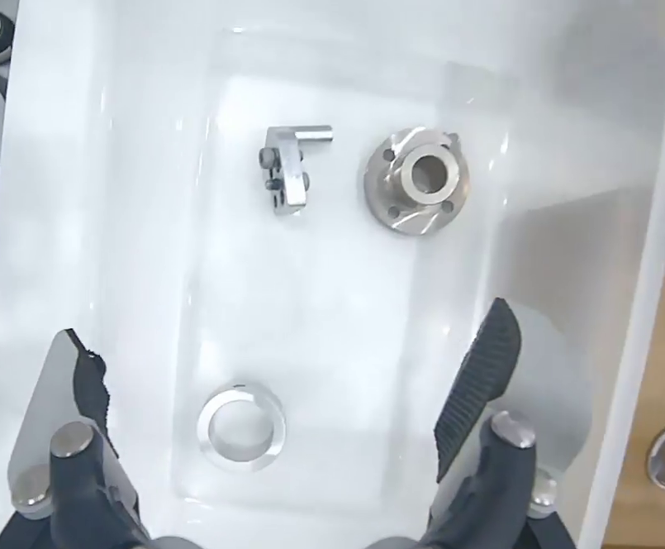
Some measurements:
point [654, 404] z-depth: 9.8 in
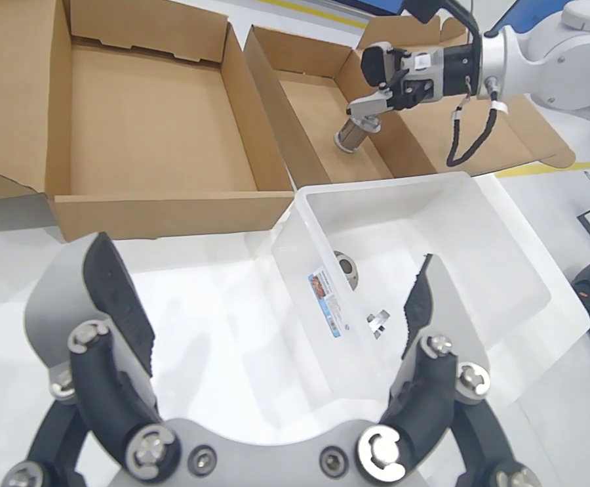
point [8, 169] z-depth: 8.0 in
